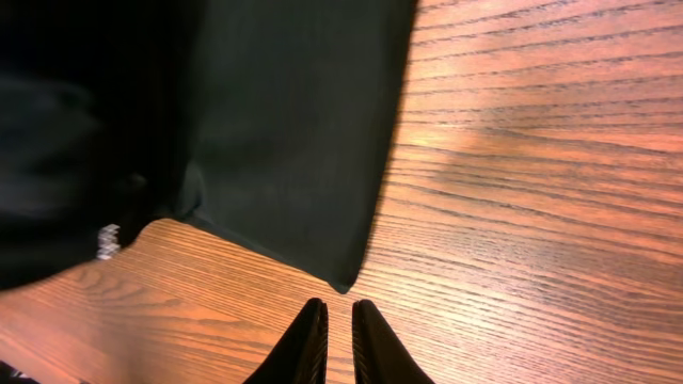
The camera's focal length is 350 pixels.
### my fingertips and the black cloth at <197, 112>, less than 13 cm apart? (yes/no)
no

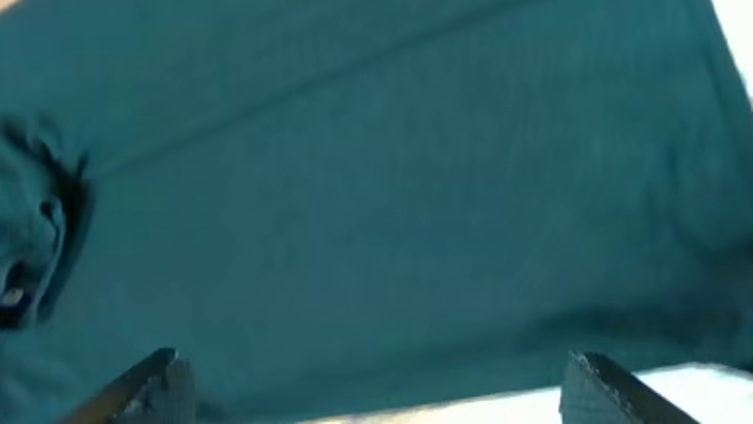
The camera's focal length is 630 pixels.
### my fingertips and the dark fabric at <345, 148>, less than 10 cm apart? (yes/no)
no

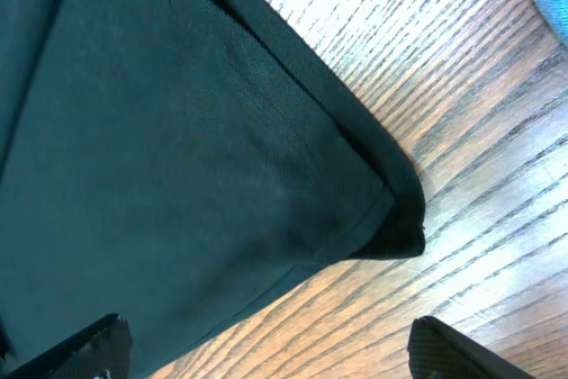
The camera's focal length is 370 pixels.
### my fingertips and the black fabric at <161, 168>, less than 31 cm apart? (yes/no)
yes

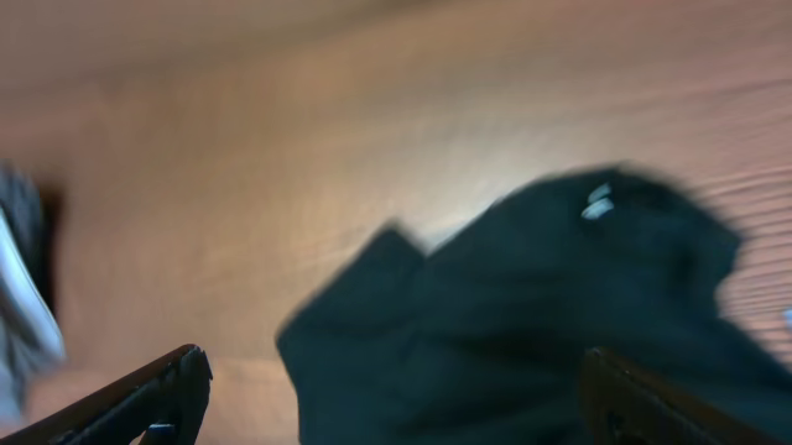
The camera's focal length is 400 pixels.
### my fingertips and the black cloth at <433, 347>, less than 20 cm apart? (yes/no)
no

